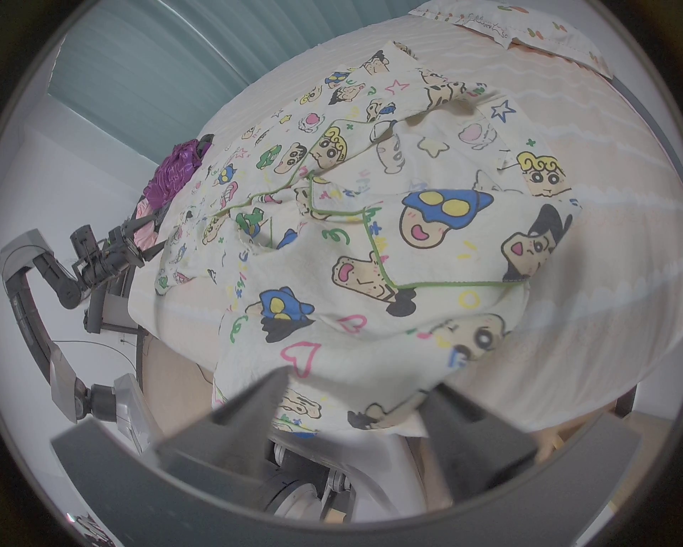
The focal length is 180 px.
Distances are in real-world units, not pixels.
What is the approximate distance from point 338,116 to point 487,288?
24.9 centimetres

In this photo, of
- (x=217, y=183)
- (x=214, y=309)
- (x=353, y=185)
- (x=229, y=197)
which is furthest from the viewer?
(x=217, y=183)

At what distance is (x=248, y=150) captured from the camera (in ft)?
0.92

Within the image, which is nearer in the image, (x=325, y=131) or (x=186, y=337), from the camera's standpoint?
(x=325, y=131)

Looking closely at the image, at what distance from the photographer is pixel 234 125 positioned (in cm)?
44.1

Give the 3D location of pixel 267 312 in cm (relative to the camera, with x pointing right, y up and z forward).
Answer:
(-5.4, -2.9, 12.8)

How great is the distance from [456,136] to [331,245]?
0.477 feet

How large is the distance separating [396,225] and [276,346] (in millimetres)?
105

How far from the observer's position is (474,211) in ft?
0.29

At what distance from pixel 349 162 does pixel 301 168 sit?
0.05 m

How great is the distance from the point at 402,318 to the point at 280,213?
5.87 inches

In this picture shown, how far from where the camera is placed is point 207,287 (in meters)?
0.20

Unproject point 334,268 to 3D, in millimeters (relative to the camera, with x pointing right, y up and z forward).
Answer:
(-4, 4, 128)

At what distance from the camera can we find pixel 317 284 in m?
0.13

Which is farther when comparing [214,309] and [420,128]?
[214,309]

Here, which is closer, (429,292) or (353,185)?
(429,292)

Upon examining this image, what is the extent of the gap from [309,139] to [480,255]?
232mm

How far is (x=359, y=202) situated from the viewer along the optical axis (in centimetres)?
13.4

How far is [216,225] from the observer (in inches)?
7.78

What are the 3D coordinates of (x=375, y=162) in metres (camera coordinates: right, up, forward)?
(0.032, 0.101, 0.150)

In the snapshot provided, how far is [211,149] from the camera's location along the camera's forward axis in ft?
1.57

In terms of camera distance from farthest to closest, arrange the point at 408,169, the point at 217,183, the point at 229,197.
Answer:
1. the point at 217,183
2. the point at 229,197
3. the point at 408,169

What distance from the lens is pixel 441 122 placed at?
4.99 inches
